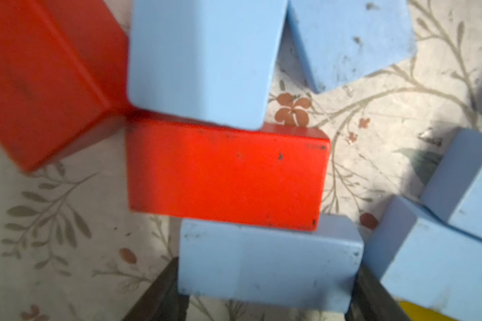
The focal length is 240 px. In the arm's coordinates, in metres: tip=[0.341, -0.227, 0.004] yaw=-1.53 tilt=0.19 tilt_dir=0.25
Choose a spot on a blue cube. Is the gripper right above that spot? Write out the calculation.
Blue cube: pixel (242, 262)
Where the gripper would land: (272, 266)
Offset right in the image ≈ -0.009 m
Offset up in the image ≈ 0.016 m
Image right, in the arm's axes = (cos(yaw), sin(yaw)) = (cos(-1.53), sin(-1.53)) = (0.041, -0.999)
Image up, in the arm's axes = (-sin(yaw), cos(yaw)) = (0.999, 0.041)
Move = offset right × image right + offset up × image up = -0.009 × (0.041, -0.999) + 0.016 × (0.999, 0.041) = (0.016, 0.010) m
New position = tip + move = (0.341, -0.227) + (0.016, 0.010) = (0.357, -0.217) m
Distance to move = √(0.016² + 0.010²) = 0.019 m
Lined up (within 0.02 m)? 0.019 < 0.02, so yes
